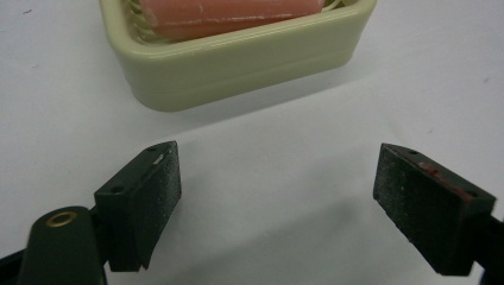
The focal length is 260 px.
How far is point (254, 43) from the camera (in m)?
0.104
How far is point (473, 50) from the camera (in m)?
0.153
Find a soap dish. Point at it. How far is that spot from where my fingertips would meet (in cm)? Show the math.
Where the fingertips would meet: at (275, 157), depth: about 11.2 cm
Soap dish: at (182, 74), depth: about 10.4 cm
Ahead = object depth - fingertip depth = 10.4 - 11.2 = -0.8 cm
Right of the fingertips: about -3.8 cm
Down from the fingertips: about -3.4 cm
Straight-line distance = sqrt(ahead^2 + right^2 + down^2) = sqrt((-0.8)^2 + (-3.8)^2 + (-3.4)^2) = 5.2 cm
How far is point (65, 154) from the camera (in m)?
0.109
